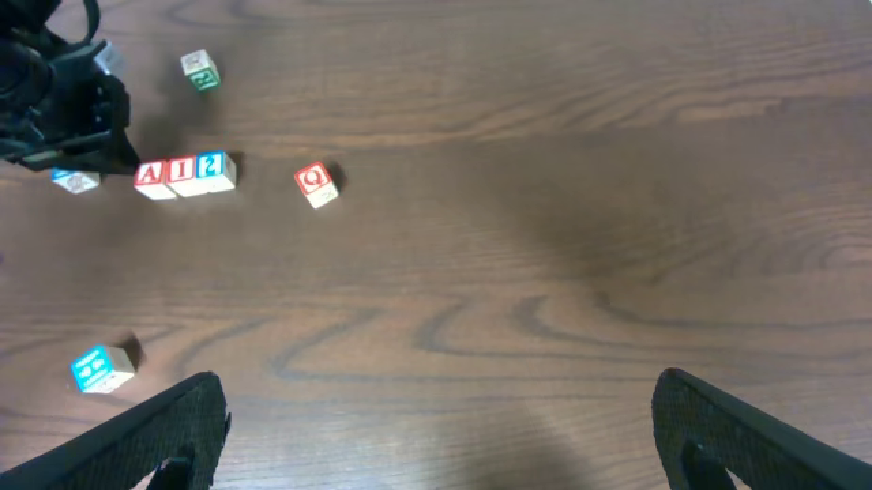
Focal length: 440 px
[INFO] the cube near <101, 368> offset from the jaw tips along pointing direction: 23.2 centimeters
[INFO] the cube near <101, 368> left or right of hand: Left
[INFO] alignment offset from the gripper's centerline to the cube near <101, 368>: 29.4 centimeters left, 19.0 centimeters down
